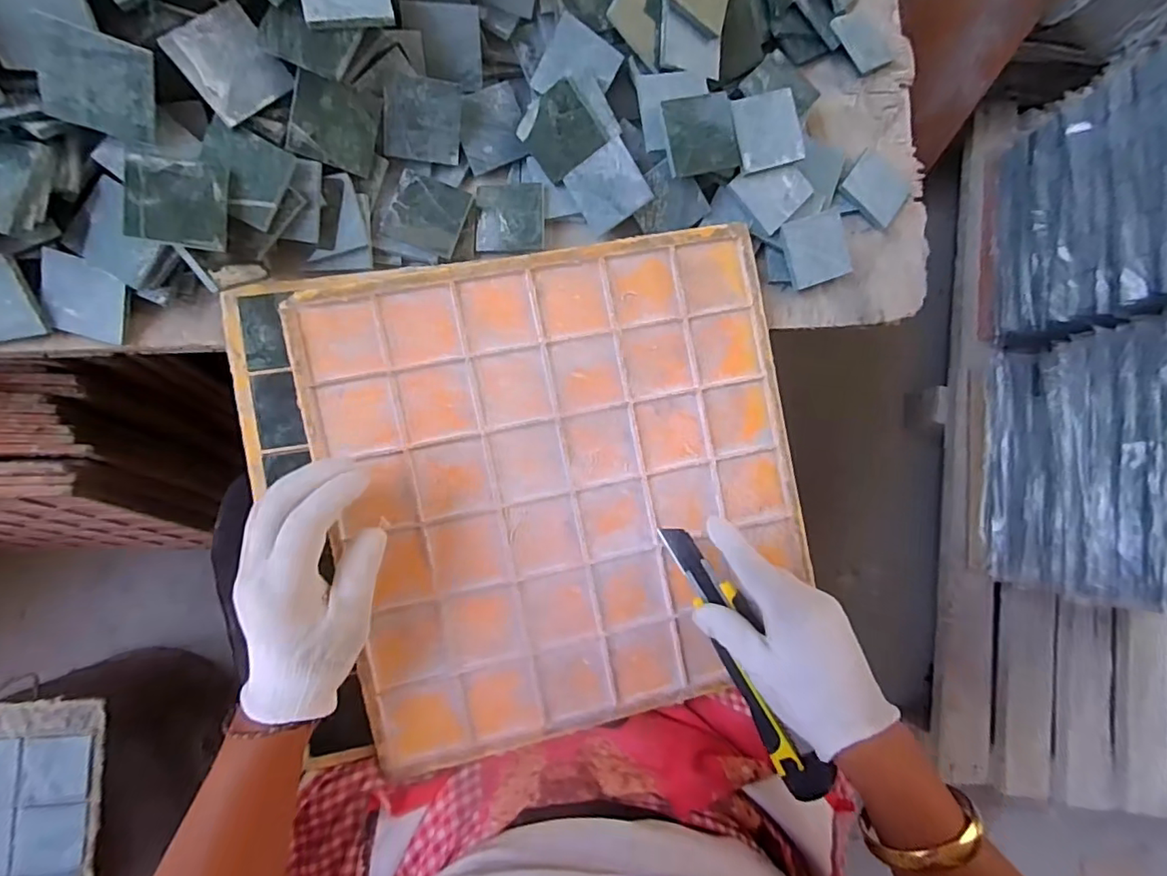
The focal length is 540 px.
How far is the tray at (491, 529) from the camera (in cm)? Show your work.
Edges: (249, 485), (778, 389)
Actual size across the line of sight ≈ 37.3 cm
Apparent size = √((778 − 249)² + (485 − 389)²) = 538 px
Distance from the camera = focal length × actual size ÷ apparent size = 540 × 37.3 ÷ 538 = 37.4 cm
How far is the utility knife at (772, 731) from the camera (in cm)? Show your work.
Edges: (683, 529), (818, 800)
Actual size across the line of sight ≈ 19.6 cm
Apparent size = √((818 − 683)² + (800 − 529)²) = 303 px
Distance from the camera = focal length × actual size ÷ apparent size = 540 × 19.6 ÷ 303 = 34.9 cm
